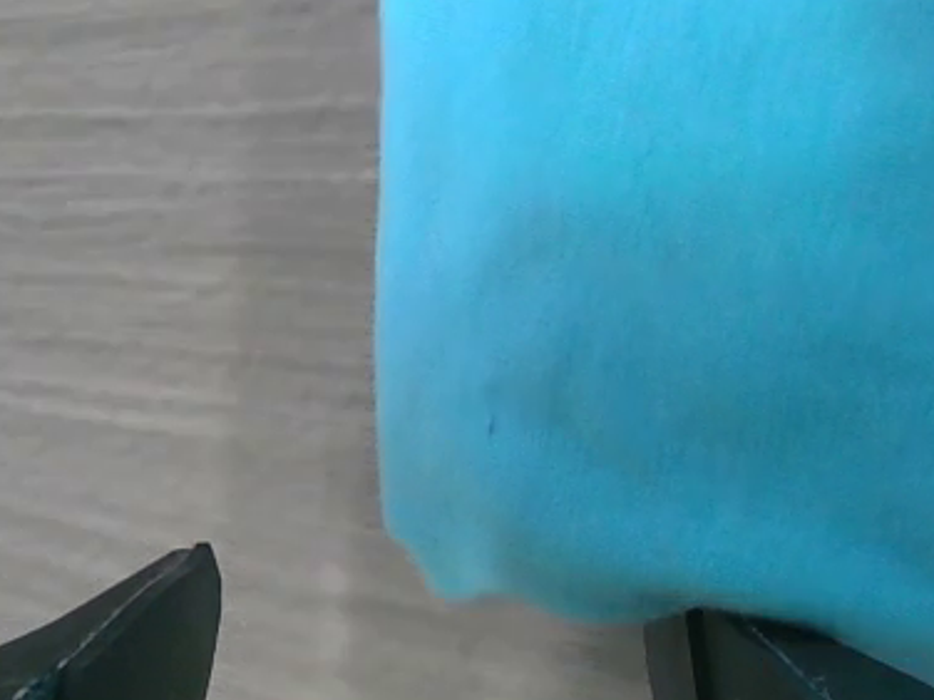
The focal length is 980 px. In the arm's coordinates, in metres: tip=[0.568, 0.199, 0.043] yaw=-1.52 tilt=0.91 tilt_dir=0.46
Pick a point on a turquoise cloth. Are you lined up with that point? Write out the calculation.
Turquoise cloth: pixel (811, 199)
Where the gripper would land if lowered straight down: (482, 557)
Gap right in the picture: about 0.057 m
Gap up in the picture: about 0.048 m
Picture right, in the arm's axes = (cos(yaw), sin(yaw)) = (cos(-1.52), sin(-1.52)) = (0.051, -0.999)
Picture up, in the arm's axes = (-sin(yaw), cos(yaw)) = (0.999, 0.051)
Move = gap right * picture right + gap up * picture up = 0.057 * (0.051, -0.999) + 0.048 * (0.999, 0.051) = (0.051, -0.054) m
New position = tip + move = (0.568, 0.199) + (0.051, -0.054) = (0.619, 0.145) m
Distance to move = sqrt(0.051^2 + (-0.054)^2) = 0.074 m
Lined up (within 0.02 m)? 0.074 >= 0.02, so no
